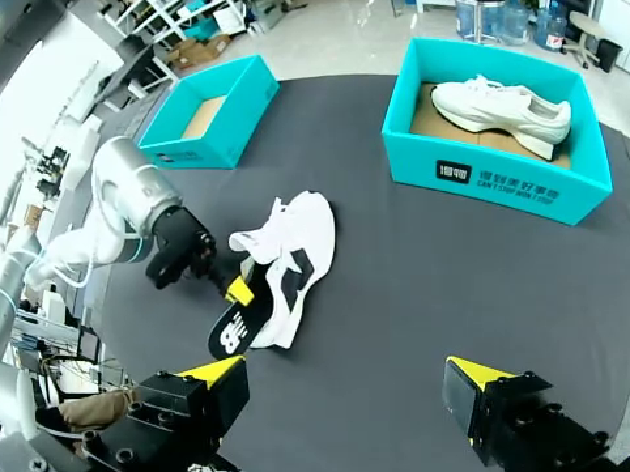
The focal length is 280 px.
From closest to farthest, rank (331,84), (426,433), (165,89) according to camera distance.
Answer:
(426,433) → (331,84) → (165,89)

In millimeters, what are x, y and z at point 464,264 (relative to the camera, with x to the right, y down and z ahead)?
(243, 44, 399)

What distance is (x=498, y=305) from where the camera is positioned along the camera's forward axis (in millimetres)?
356

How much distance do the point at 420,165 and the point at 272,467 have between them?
624 millimetres

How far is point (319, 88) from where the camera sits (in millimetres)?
666

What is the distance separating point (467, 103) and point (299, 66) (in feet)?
6.842

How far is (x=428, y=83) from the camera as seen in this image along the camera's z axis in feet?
1.783

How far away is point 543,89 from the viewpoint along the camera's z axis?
1.228ft

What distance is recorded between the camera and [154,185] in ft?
1.328

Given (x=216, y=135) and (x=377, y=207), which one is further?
(x=216, y=135)

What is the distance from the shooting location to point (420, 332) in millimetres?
392

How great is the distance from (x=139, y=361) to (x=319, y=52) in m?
2.485

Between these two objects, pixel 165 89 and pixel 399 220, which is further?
pixel 165 89

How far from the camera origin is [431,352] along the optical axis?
1.228 feet

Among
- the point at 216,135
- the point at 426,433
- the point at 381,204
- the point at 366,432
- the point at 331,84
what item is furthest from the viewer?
the point at 331,84

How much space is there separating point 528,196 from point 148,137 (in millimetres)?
1005

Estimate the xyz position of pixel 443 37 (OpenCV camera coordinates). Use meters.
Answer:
(0.986, -1.697, 1.660)

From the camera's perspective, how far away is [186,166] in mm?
750

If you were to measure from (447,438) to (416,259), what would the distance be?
311 mm

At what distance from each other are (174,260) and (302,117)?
0.468m

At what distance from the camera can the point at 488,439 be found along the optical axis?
0.055 m

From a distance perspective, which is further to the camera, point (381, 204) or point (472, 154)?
point (381, 204)

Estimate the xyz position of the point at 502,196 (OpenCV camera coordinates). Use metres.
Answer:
(0.310, -0.074, 0.381)
